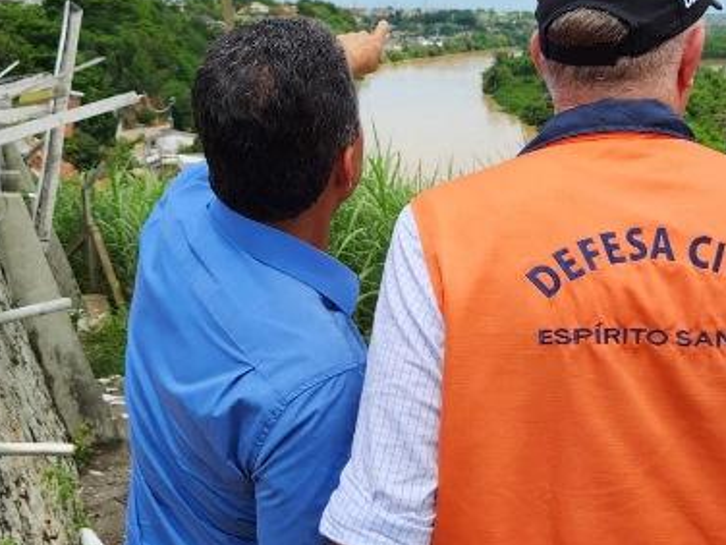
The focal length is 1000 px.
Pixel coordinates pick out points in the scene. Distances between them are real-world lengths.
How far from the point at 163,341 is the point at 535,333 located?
0.54m

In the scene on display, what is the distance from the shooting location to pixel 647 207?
1.11m

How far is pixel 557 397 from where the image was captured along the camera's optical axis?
44.0 inches

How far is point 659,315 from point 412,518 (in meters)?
0.36

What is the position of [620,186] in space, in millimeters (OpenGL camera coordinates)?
(295, 99, -1124)

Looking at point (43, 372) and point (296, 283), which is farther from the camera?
point (43, 372)

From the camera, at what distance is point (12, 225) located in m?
6.44

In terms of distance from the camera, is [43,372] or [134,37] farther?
[134,37]

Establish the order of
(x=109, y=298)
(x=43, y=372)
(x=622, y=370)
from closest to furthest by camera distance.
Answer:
(x=622, y=370) < (x=43, y=372) < (x=109, y=298)

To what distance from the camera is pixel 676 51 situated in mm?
1247

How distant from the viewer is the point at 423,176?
725 cm

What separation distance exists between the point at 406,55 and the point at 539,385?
7725 cm

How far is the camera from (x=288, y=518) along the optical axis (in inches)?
48.8

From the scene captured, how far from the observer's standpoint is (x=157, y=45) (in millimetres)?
45139

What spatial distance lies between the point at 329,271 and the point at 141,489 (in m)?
0.49

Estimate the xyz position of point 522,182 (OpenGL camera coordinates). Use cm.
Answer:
(19, 10, -115)

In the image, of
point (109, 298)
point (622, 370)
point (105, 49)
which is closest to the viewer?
point (622, 370)

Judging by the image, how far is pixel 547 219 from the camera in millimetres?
1117

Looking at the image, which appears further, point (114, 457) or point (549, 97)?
point (114, 457)

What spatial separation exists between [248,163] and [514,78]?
202 ft

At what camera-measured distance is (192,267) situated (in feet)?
4.42

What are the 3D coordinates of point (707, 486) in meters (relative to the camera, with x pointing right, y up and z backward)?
(0.40, -0.24, -1.16)

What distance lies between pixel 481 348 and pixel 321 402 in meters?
0.22
